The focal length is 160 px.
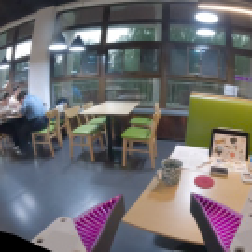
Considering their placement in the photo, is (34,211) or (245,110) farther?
(34,211)

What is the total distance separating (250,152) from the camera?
3.883 feet

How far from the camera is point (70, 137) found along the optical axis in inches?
98.23

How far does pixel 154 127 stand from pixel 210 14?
5.672 feet

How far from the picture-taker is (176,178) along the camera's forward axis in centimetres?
62.1

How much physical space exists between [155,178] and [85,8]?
13.103ft

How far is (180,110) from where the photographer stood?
3.09m

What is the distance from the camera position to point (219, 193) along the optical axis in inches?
20.84

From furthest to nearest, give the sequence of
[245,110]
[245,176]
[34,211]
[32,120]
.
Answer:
1. [32,120]
2. [34,211]
3. [245,110]
4. [245,176]

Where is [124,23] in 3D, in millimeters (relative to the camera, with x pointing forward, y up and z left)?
(3053, 2230, 156)

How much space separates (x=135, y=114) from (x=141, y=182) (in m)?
1.67

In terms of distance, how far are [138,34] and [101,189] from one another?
3.03m

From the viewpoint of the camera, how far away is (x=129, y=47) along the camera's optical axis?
3221 millimetres

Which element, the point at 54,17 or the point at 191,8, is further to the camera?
the point at 54,17

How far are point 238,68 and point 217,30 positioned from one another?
89.0cm

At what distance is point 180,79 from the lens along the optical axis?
3089 millimetres

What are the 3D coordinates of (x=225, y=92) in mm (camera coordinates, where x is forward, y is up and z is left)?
(2568, 653, -1789)

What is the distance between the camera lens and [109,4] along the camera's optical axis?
2932mm

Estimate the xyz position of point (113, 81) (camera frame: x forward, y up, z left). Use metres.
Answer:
(3.492, 0.976, 0.312)

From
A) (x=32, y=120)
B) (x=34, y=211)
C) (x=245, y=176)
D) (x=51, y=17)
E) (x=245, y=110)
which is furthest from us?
(x=51, y=17)

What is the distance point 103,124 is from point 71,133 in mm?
593

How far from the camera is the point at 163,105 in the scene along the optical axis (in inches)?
132.18

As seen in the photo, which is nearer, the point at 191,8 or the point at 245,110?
the point at 245,110
